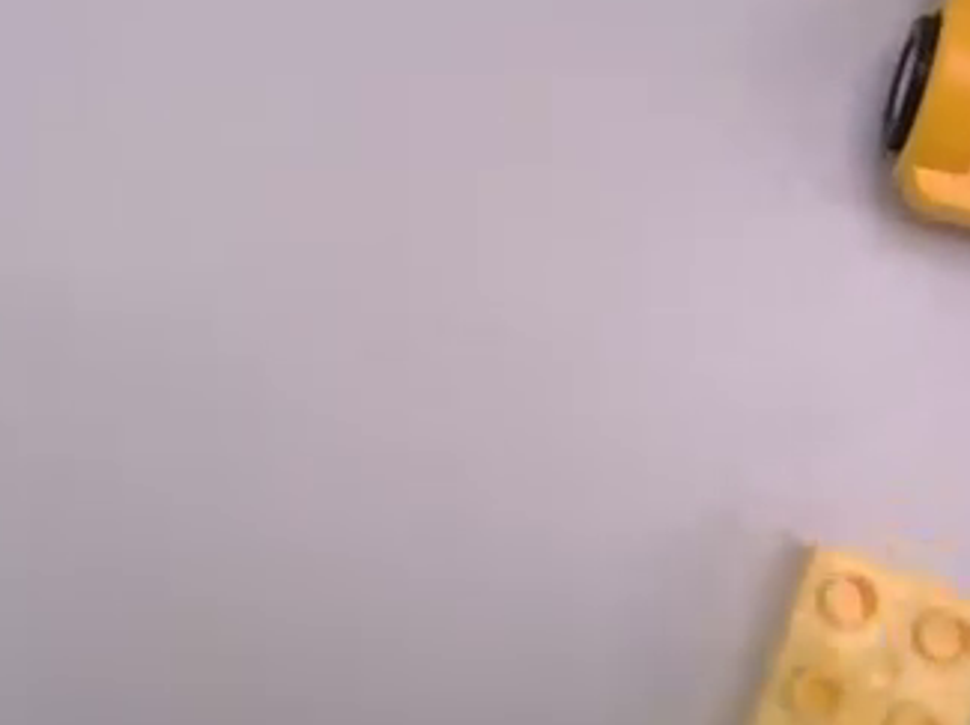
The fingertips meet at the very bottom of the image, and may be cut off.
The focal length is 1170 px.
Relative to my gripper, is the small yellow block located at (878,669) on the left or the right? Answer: Right, I think.
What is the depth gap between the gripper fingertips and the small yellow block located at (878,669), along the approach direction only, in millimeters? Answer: Roughly 73 millimeters ahead of the tips.
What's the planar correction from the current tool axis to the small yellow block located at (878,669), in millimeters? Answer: It's 65 millimeters right and 69 millimeters down.
